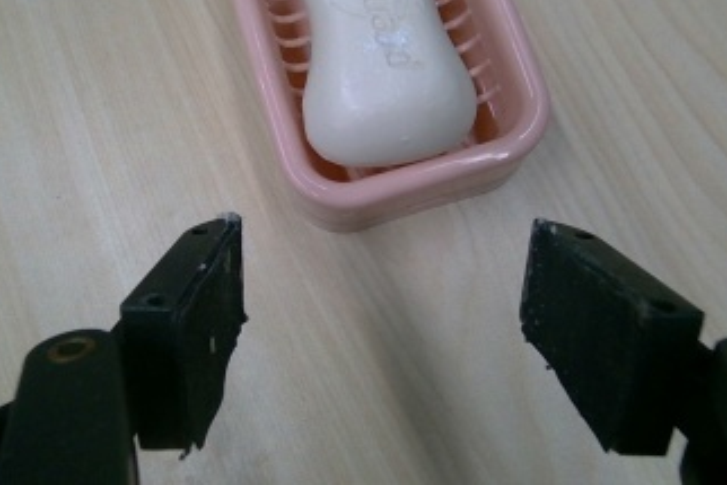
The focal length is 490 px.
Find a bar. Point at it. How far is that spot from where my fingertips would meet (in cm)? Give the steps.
Where the fingertips would meet: at (374, 251), depth ≈ 11.2 cm
Bar: at (382, 55), depth ≈ 13.3 cm
Ahead = object depth - fingertip depth = 13.3 - 11.2 = 2.1 cm
Right of the fingertips ≈ 0.4 cm
Down from the fingertips ≈ -5.2 cm
Distance = √(ahead² + right² + down²) = √(2.1² + 0.4² + (-5.2)²) = 5.6 cm
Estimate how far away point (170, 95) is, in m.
0.186
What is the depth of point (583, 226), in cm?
17.2
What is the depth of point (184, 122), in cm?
18.3
